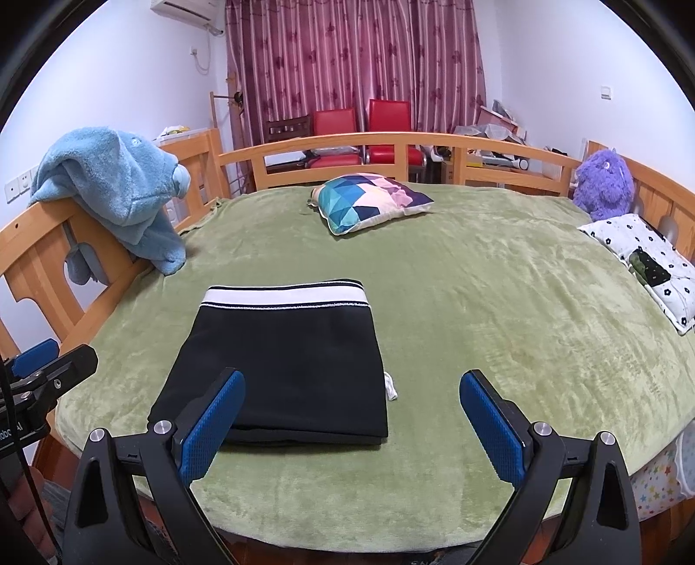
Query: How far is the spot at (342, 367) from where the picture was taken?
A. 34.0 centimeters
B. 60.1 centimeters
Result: A. 34.0 centimeters
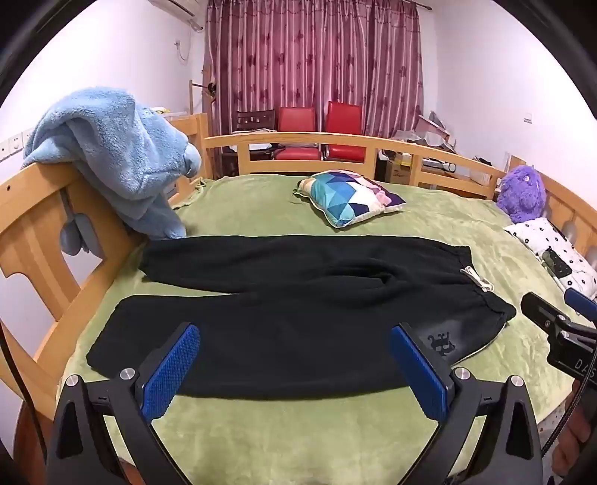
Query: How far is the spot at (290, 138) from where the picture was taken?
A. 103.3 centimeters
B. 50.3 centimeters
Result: A. 103.3 centimeters
